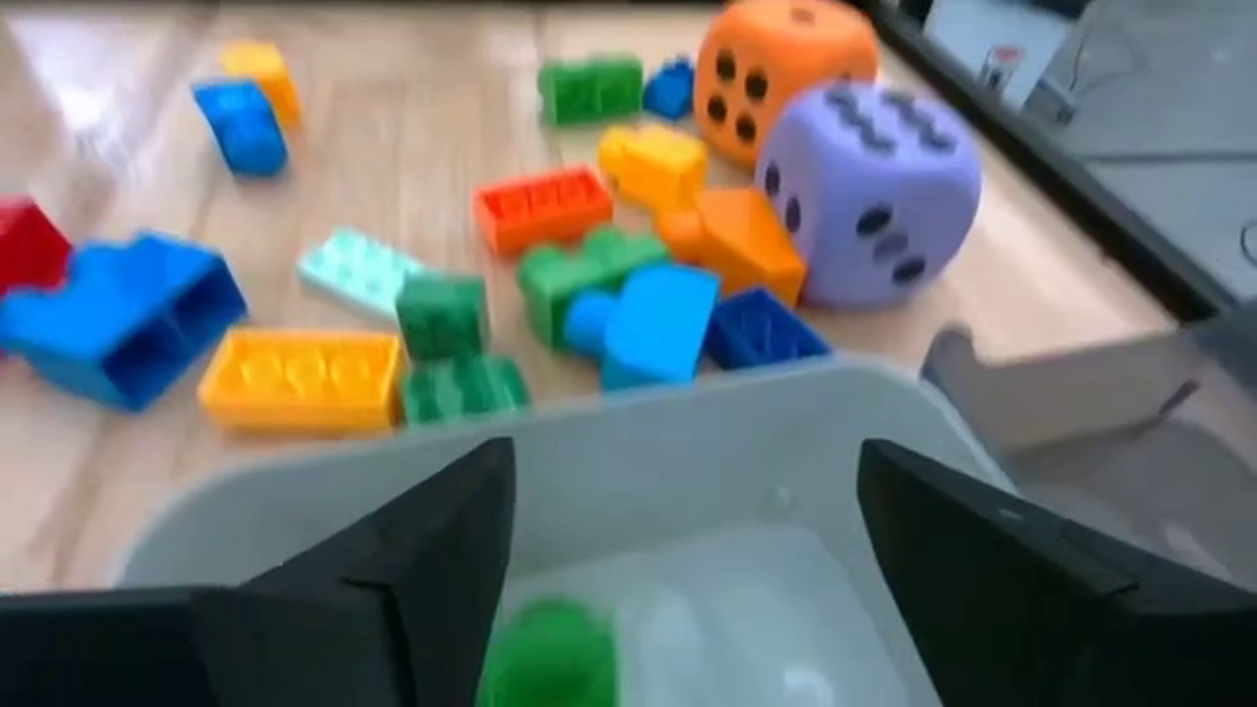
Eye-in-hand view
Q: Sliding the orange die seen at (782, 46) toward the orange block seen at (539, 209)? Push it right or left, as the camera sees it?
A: left
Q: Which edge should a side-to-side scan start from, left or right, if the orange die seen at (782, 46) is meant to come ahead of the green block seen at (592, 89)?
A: right
